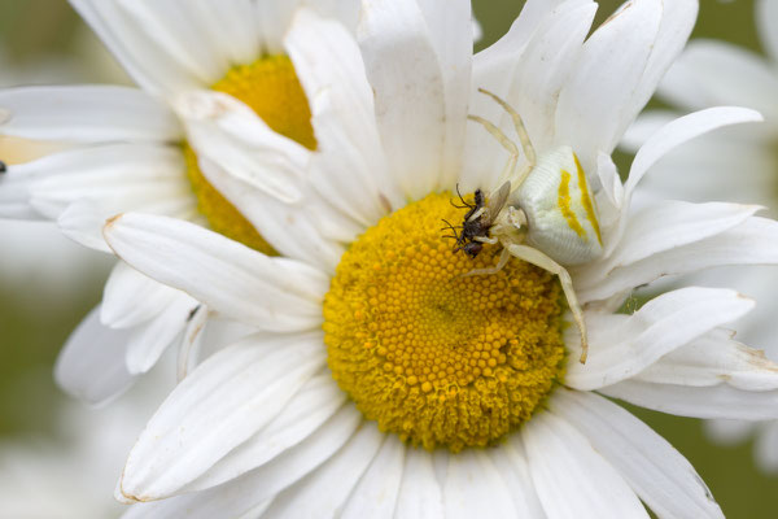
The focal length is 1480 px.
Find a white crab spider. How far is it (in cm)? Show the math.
Location: (541, 213)
Edges: (481, 88), (585, 361)
Apparent size = √((585 − 481)² + (361 − 88)²) = 292 px
True size ≈ 2.1 cm
Distance from the camera = focal length × true size ÷ apparent size = 1480 × 2.1 ÷ 292 = 10.6 cm
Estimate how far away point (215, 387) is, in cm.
11.2
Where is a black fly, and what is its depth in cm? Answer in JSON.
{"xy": [476, 221], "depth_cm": 11.1}
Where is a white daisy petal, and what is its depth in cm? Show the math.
Location: (221, 271)
Edges: (106, 227), (319, 310)
Apparent size = √((319 − 106)² + (310 − 227)²) = 229 px
True size ≈ 1.7 cm
Distance from the camera = focal length × true size ÷ apparent size = 1480 × 1.7 ÷ 229 = 11.0 cm
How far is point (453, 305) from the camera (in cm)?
11.3
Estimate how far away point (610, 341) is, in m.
0.109
